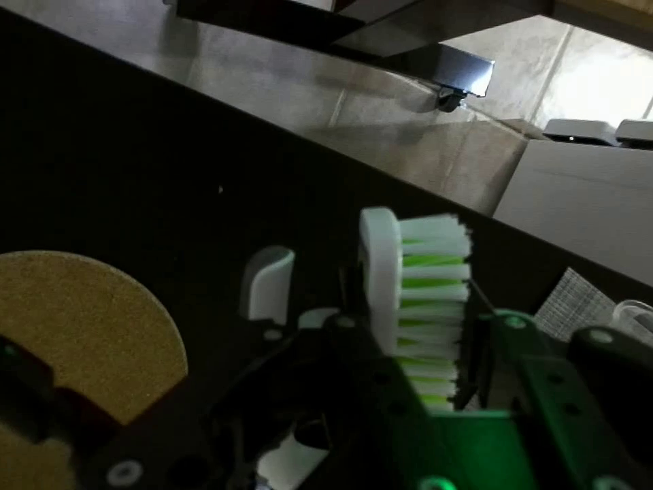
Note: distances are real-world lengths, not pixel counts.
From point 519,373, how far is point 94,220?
29.0cm

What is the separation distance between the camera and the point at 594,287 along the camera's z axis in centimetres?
42.9

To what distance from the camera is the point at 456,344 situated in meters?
0.149

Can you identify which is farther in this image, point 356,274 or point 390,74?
point 390,74

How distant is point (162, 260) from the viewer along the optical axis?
33.4 cm

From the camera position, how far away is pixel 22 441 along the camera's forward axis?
0.334 m

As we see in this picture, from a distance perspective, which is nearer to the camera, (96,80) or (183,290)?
(96,80)

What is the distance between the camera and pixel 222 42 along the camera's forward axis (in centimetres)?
98.3

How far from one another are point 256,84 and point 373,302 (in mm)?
956

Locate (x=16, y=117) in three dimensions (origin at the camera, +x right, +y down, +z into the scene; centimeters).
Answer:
(-18.5, -7.6, 29.1)

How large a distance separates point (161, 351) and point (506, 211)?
102.9cm

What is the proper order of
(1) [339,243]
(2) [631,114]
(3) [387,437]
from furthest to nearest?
(2) [631,114] > (1) [339,243] > (3) [387,437]

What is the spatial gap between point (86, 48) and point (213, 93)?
743 millimetres

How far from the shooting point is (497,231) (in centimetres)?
39.5

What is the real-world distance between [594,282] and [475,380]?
0.344 metres

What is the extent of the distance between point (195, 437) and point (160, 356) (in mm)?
277

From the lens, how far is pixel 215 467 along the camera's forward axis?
0.274ft

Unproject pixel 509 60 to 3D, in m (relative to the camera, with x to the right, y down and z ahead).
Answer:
(0.402, -0.408, 1.121)

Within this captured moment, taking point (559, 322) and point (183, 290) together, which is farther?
point (559, 322)

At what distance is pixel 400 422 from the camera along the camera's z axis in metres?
0.084

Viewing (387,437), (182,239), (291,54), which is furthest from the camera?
(291,54)

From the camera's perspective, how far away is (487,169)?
47.35 inches

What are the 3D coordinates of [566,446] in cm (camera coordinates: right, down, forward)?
(3.7, 3.1, 7.8)
